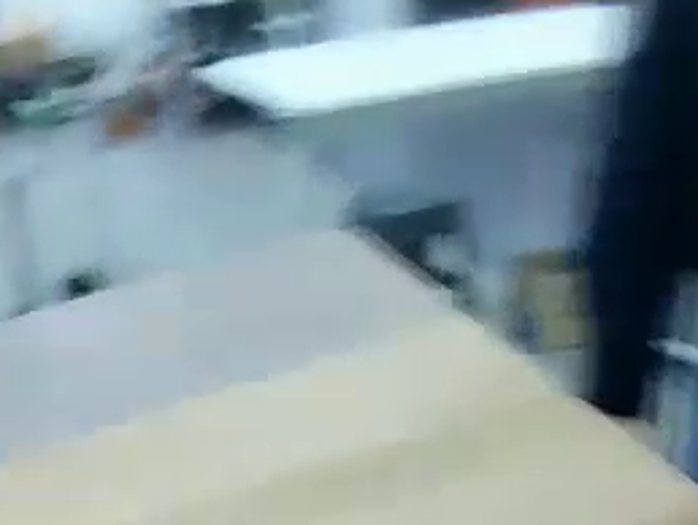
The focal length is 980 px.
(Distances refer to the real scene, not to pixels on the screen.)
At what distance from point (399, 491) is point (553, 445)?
0.276 ft

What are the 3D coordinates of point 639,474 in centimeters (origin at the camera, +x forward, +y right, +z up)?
(44.8, 14.1, -9.9)

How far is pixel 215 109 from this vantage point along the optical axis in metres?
5.169

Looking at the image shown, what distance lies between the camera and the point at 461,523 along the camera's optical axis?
1.419 feet

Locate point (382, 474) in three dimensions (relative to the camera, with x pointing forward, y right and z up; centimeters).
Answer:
(47.8, 1.7, -10.5)

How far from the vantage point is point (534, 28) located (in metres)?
2.295

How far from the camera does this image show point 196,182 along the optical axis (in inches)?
157.52

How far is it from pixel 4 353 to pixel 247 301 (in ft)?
0.800

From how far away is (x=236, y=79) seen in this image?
6.631 feet

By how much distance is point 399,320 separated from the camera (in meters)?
0.866

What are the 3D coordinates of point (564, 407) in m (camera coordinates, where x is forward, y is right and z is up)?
(0.512, 0.116, -0.076)

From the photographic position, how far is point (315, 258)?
1022 mm

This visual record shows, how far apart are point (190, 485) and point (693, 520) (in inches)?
9.91

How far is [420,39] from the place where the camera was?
2.284m

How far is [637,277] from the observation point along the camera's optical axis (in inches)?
26.66

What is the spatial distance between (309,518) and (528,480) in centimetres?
10.7

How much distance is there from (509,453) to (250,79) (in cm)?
162.2
